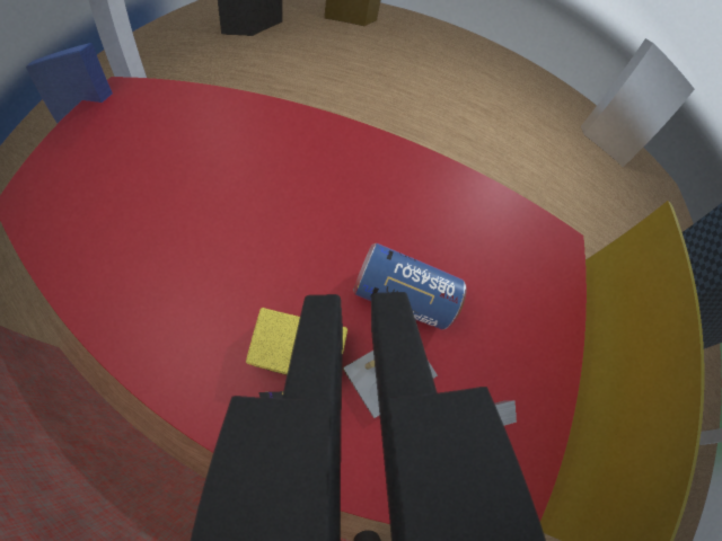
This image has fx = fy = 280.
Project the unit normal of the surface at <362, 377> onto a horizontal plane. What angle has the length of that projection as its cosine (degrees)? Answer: 90
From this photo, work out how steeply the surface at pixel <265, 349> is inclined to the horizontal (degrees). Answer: 0
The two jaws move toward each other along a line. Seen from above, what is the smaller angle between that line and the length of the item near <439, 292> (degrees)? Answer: 23
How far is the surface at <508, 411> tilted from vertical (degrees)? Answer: 90
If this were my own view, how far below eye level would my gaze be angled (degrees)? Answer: 65
